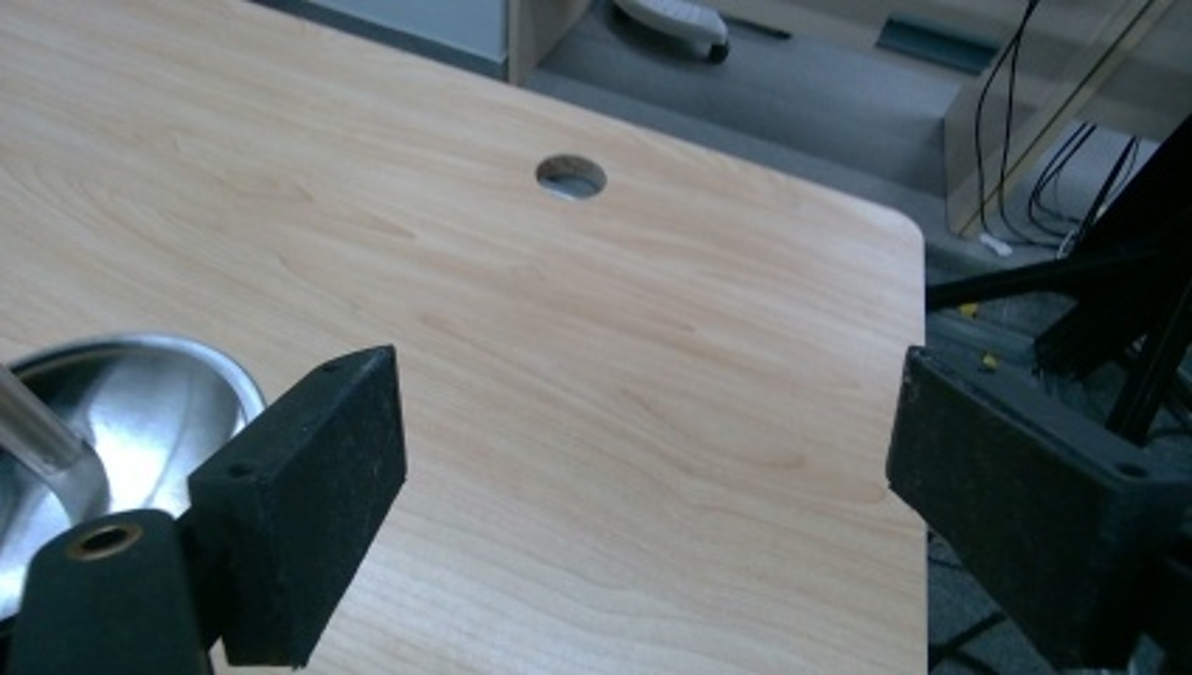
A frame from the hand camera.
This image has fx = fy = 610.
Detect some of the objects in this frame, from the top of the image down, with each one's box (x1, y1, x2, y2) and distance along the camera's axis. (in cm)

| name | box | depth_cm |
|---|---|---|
| silver metal bowl | [0, 335, 264, 619] | 27.9 |
| metal utensil | [0, 366, 110, 523] | 22.3 |

